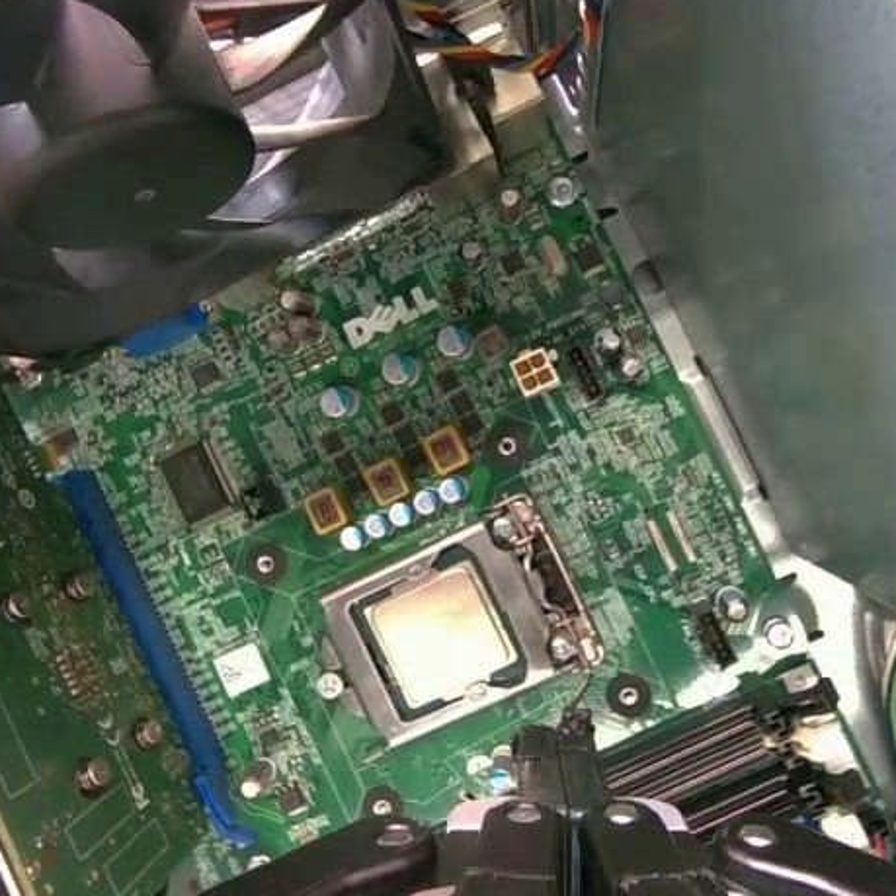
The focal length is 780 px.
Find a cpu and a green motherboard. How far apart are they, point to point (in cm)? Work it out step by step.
Cpu: pixel (440, 633), depth ≈ 20.8 cm
Green motherboard: pixel (471, 410), depth ≈ 21.2 cm
Offset across the image ≈ 6.1 cm
Depth offset = 21.2 - 20.8 = 0.4 cm
Total distance = √(offset across the image² + depth offset²) = √(6.1² + 0.4²) = 6.1 cm
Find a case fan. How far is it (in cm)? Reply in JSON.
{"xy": [120, 153], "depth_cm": 10.6}
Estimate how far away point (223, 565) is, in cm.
21.8
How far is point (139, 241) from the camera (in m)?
0.130
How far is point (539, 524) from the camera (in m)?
0.209
